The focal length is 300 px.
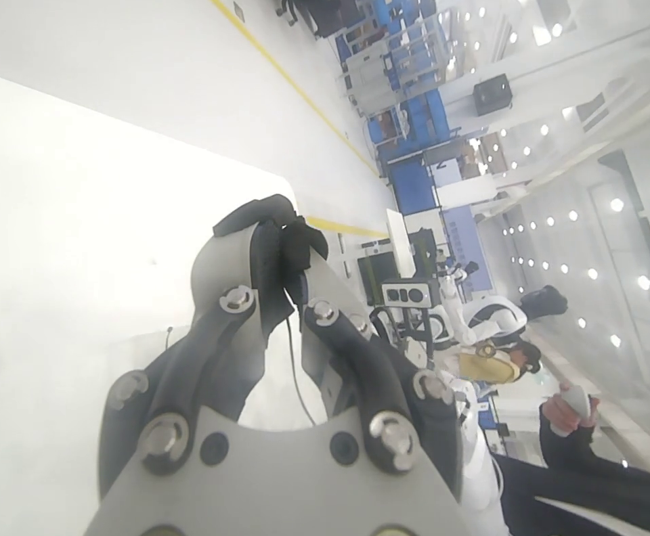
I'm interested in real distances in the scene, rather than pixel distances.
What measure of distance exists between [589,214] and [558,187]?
0.780 meters

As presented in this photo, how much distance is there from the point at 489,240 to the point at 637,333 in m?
2.929

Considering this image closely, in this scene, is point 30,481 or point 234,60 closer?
point 30,481

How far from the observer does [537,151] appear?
23.366 ft

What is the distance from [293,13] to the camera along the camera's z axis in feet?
9.975

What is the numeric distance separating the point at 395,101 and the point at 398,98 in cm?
7.2

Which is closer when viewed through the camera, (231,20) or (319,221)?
(231,20)

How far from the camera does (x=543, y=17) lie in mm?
5874

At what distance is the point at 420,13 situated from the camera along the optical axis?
5000 mm

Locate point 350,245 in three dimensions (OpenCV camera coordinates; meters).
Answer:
(0.264, -0.294, 3.557)

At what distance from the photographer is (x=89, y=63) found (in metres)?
0.975

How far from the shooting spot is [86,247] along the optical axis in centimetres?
27.9

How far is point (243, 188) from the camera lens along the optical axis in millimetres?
567

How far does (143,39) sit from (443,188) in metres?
6.399

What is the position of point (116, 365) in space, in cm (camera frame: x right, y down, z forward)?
(-21.3, 9.7, 29.3)

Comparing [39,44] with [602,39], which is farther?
[602,39]

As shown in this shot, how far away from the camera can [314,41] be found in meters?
3.896

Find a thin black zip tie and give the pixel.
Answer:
(292, 354)
